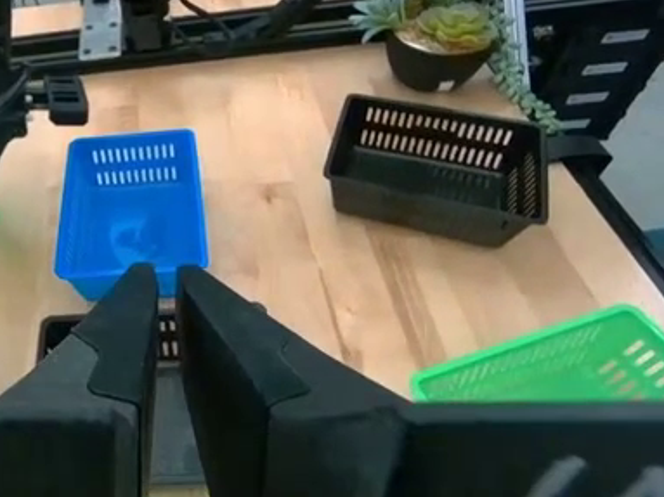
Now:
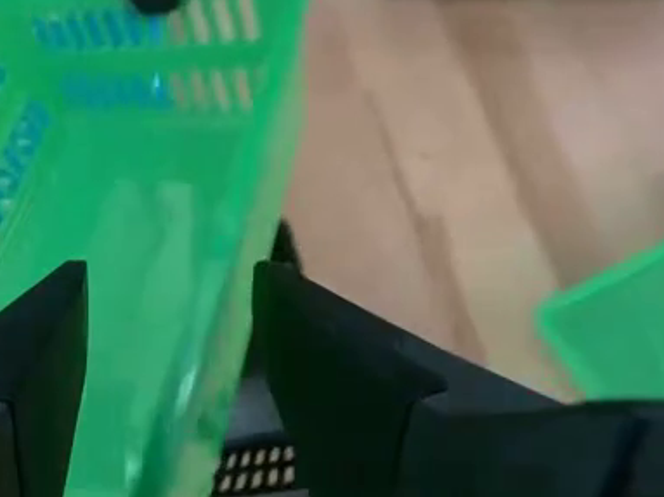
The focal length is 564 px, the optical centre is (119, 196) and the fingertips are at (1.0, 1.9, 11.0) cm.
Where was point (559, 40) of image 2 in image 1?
[433, 262]
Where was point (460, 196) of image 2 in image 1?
[371, 339]
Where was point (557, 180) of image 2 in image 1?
[431, 342]
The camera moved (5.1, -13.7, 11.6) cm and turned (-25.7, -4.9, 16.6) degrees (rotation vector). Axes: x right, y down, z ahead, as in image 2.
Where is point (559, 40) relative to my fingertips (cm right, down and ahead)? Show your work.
In image 1: (433, 262)
Lens distortion: small
Without the rotation = (433, 262) rotated by (25.7, 4.9, -16.6) degrees = (500, -118)
Parallax in y = -118 - 40 = -158 px
Pixels from centre = -118 - 196 = -314 px
Depth = (focal length * move down - pixels from centre * move ahead) / parallax = (564 * (-13.7) - (-314) * 11.6) / (-158) = (-7726.8 - (-3642.4)) / (-158) = -4084.4 / (-158) = 25.9 cm
Right of the camera: about 20.5 cm
Down from the camera: about -7.3 cm
Offset = (right, down, depth) - fingertips = (20.5, -7.3, 25.9) - (1.0, 1.9, 11.0) = (19.5, -9.2, 14.9) cm
Is that point where the fingertips would close? no
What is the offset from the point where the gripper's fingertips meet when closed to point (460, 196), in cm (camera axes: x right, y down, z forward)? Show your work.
In image 1: (371, 339)
Lens distortion: small
Without the rotation = (371, 339) rotated by (25.7, 4.9, -16.6) degrees = (431, -6)
Parallax in y = -6 - 196 = -202 px
Pixels from centre = -6 - 196 = -202 px
Depth = (focal length * move down - pixels from centre * move ahead) / parallax = (564 * (-13.7) - (-202) * 11.6) / (-202) = (-7726.8 - (-2343.2)) / (-202) = -5383.6 / (-202) = 26.7 cm
Right of the camera: about 16.3 cm
Down from the camera: about 0.0 cm
Offset = (right, down, depth) - fingertips = (16.3, 0.0, 26.7) - (1.0, 1.9, 11.0) = (15.3, -1.9, 15.7) cm
Is that point where the fingertips would close? no
